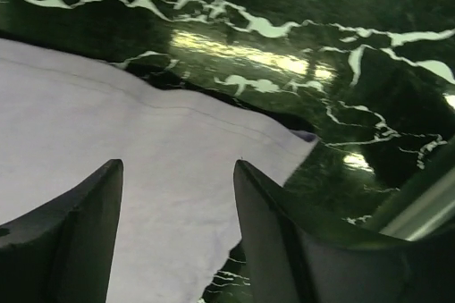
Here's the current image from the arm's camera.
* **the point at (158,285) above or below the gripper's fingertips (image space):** below
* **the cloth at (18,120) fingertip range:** 12 centimetres
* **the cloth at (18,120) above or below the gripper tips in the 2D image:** above
